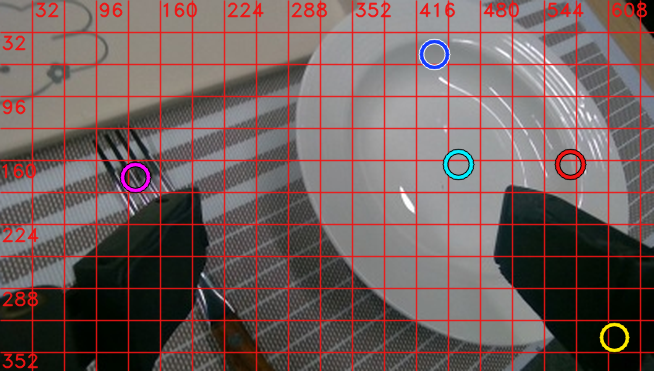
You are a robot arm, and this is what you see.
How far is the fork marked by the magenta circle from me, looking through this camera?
~0.180 m
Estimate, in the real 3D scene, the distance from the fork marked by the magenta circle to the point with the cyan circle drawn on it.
~0.191 m
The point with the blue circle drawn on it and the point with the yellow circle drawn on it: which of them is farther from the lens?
The point with the blue circle drawn on it
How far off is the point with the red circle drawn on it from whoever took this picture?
~0.228 m
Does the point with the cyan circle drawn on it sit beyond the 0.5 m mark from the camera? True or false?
False
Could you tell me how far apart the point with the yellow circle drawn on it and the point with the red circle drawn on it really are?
~0.199 m
